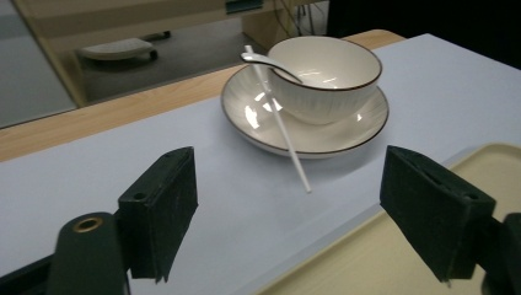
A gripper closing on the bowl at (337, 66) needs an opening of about 4 inches.
